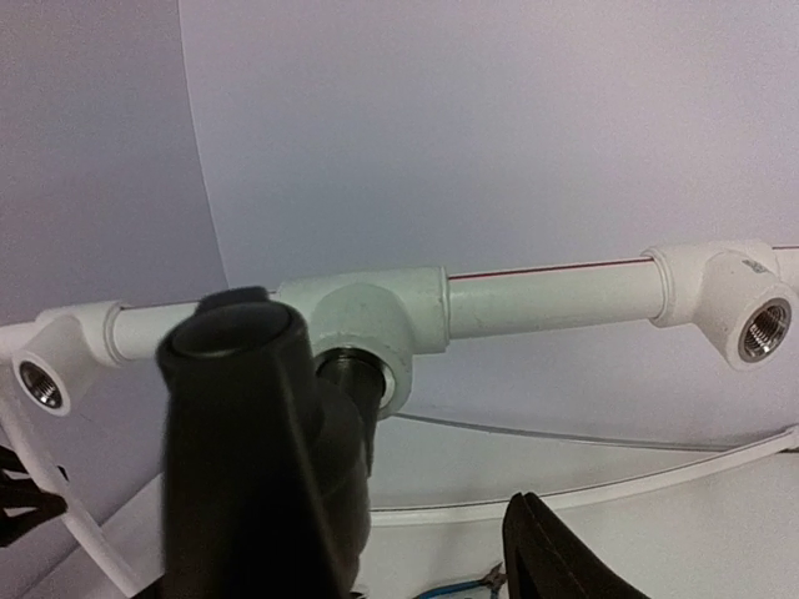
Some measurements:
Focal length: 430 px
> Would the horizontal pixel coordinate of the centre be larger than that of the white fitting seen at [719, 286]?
No.
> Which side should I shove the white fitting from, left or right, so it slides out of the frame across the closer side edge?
Left.
